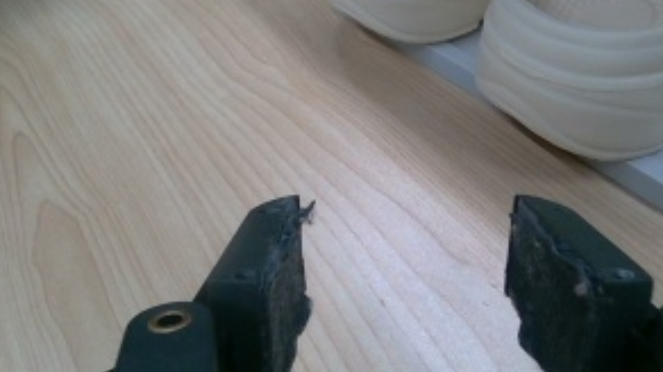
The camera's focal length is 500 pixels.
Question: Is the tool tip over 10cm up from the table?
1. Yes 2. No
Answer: 2

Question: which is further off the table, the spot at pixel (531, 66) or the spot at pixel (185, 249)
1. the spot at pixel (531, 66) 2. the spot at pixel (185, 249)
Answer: 1

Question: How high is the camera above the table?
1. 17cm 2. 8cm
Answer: 1

